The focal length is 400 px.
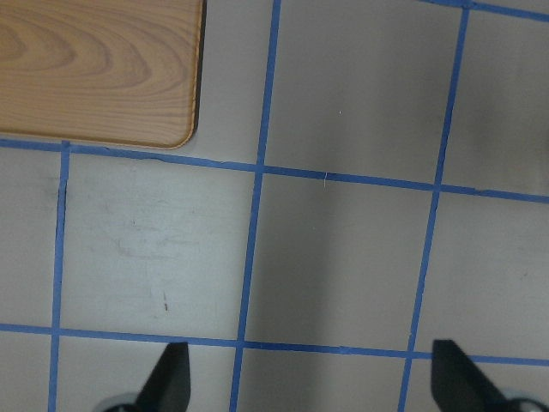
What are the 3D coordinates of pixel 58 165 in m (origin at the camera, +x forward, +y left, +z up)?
(0.493, 0.273, 0.050)

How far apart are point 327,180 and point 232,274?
17.6 cm

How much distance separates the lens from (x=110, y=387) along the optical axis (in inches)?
20.95

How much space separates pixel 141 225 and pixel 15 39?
0.872 ft

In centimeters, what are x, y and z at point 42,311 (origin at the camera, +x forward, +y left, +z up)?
(51.2, 30.5, -13.7)

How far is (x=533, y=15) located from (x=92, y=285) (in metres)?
0.678

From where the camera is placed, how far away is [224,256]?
52.4 cm

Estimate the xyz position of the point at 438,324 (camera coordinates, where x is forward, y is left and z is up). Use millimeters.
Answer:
(561, -227, -169)

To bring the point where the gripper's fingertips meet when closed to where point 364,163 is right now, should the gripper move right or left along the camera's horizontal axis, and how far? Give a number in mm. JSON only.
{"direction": "right", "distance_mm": 102}

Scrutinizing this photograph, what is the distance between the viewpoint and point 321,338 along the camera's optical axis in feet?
1.801

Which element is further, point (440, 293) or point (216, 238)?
point (440, 293)

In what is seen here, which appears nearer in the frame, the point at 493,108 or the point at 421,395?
the point at 493,108

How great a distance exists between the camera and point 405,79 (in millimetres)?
516

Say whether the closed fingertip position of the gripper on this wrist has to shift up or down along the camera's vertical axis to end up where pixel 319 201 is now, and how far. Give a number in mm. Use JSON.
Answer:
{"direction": "up", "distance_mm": 64}

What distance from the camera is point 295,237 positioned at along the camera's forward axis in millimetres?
529

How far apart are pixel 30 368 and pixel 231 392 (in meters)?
0.267

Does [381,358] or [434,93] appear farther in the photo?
[381,358]

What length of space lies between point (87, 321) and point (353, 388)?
14.75 inches

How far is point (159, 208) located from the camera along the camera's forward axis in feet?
1.672

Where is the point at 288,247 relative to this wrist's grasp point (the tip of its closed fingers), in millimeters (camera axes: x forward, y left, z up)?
(369, -2, 2)

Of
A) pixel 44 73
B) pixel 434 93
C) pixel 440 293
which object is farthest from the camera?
pixel 440 293

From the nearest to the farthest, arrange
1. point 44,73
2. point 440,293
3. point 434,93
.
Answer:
point 44,73 < point 434,93 < point 440,293

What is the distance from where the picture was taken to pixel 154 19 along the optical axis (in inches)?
18.90

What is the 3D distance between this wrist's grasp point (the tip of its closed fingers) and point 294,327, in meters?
0.399

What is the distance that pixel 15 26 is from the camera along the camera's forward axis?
467mm

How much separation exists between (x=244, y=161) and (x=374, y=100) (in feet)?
0.614

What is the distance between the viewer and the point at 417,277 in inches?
21.65
